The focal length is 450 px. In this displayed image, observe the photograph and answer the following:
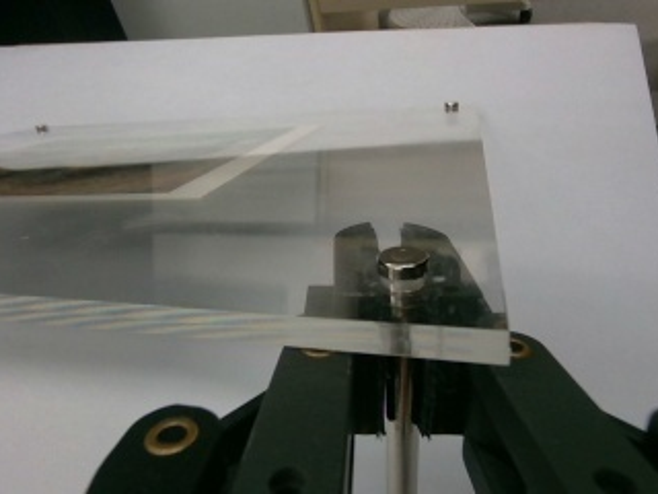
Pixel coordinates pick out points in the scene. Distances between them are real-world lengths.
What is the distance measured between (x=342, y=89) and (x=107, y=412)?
0.830 ft

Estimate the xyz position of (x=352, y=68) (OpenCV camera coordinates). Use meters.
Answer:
(0.019, -0.139, 0.348)

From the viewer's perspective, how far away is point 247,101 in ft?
1.109

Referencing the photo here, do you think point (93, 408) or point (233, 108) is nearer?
point (93, 408)

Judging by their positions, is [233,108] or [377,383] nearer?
[377,383]

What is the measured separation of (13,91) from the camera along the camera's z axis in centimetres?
45.8

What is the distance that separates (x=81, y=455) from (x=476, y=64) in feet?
1.054

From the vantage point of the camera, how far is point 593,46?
305mm

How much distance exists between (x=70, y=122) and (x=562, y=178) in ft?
1.205

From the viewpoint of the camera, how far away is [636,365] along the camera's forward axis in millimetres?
143

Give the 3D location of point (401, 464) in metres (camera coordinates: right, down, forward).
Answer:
(0.014, 0.042, 0.086)

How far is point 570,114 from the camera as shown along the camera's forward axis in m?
0.251

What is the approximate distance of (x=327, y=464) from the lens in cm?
5.0

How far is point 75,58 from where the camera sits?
50.5 centimetres

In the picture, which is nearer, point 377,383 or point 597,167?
point 377,383

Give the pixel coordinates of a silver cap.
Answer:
(404, 266)

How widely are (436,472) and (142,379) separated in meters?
0.114

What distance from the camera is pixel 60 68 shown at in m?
0.488
